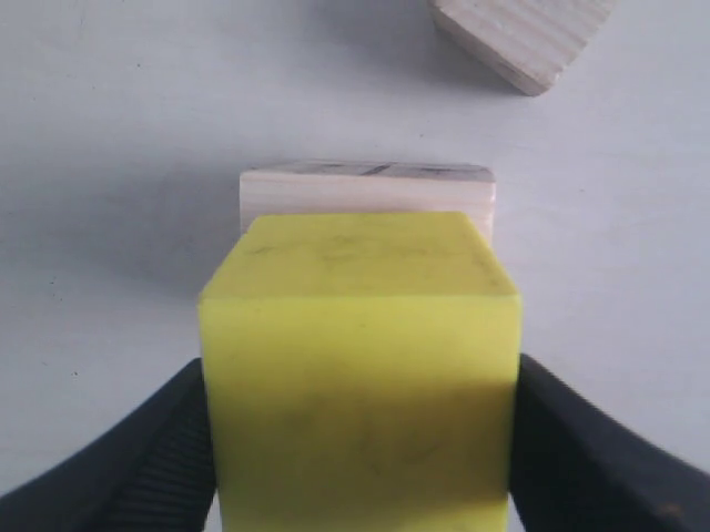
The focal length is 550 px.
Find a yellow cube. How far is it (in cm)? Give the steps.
Position in the image: (361, 333)
Endpoints: (205, 372), (517, 372)
Size in the image = 517 − 205 = 312 px
Real size ≈ 5.5 cm
Depth = focal length × real size ÷ size in the image = 550 × 5.5 ÷ 312 = 9.7 cm
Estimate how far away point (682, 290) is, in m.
0.228
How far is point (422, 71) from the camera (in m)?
0.234
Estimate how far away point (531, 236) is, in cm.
23.7
